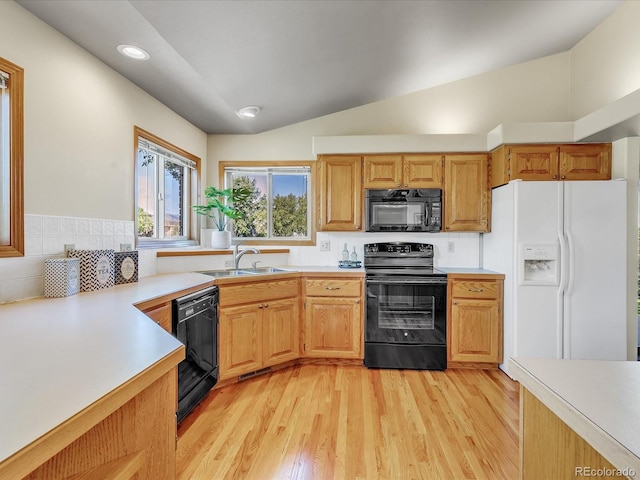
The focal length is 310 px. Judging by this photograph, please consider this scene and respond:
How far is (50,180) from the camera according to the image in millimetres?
1770

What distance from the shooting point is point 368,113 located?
11.7 ft

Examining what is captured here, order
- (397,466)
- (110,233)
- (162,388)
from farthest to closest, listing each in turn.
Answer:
(110,233), (397,466), (162,388)

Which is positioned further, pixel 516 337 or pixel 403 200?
pixel 403 200

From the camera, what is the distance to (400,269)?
3.32 m

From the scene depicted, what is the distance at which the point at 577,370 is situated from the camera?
0.82 meters

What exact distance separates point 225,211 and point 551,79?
374cm

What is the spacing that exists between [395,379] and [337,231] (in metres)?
1.52

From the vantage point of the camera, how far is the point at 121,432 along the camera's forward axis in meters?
0.81

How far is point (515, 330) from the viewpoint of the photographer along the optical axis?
8.68 ft

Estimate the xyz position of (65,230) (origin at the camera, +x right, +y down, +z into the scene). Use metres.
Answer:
(-1.50, -0.06, 1.86)

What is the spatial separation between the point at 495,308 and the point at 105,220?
3235 mm

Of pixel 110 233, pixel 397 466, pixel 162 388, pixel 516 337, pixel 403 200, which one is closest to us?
pixel 162 388

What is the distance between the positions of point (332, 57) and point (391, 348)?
2.49 m

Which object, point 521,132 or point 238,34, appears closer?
point 238,34

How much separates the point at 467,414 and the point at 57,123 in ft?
10.3

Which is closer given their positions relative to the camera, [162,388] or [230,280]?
[162,388]

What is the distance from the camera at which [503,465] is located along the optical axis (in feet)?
5.42

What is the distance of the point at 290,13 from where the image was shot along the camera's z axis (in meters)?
1.81

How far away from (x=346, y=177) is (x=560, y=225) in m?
1.89

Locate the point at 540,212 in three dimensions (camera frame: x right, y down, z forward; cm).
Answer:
(182, -23, 260)

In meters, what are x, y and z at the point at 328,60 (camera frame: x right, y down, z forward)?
(0.06, -1.37, 2.39)

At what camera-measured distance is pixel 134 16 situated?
1.64 metres
